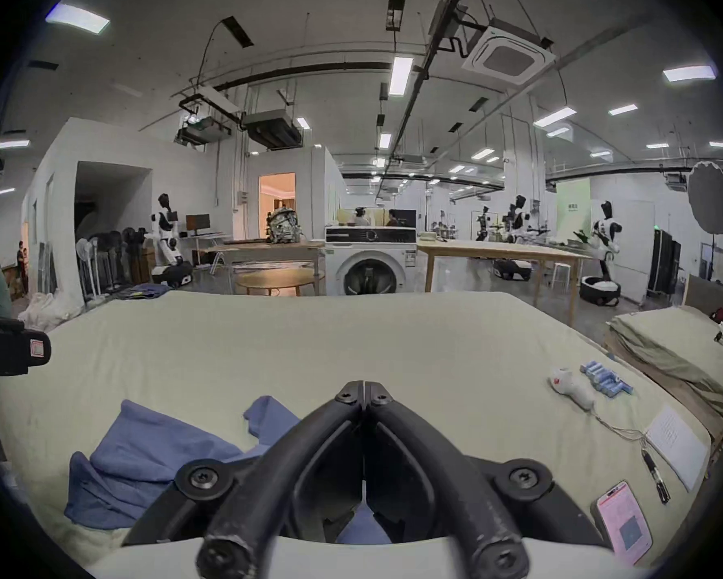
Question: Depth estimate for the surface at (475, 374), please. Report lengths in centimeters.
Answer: About 44.6 centimeters from the camera.

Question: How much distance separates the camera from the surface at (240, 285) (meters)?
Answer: Roughly 1.687 meters.

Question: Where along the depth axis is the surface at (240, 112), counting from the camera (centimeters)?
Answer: It's 386.2 centimeters away.

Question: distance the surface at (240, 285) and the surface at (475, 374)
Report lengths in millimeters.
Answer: approx 1749 millimeters

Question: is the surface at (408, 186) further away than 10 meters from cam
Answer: no

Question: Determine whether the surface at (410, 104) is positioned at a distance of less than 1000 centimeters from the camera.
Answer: yes

